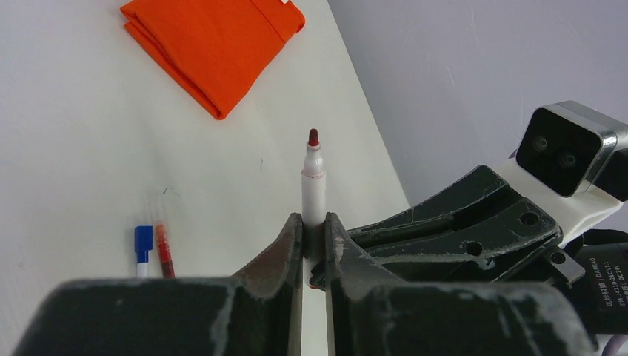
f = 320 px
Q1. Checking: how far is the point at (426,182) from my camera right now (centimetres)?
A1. The z-distance from the camera to the point at (426,182) is 76.6 centimetres.

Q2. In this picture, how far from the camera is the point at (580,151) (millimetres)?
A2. Seen from the camera, the point at (580,151) lies at a depth of 168 millimetres.

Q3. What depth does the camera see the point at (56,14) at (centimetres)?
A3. Relative to the camera, the point at (56,14) sits at a depth of 29.6 centimetres.

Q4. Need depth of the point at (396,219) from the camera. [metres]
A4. Seen from the camera, the point at (396,219) lies at a depth of 0.173 metres.

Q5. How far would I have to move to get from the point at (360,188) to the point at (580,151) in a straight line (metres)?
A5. The point at (360,188) and the point at (580,151) are 0.431 metres apart.

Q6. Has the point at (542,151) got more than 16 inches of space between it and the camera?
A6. no

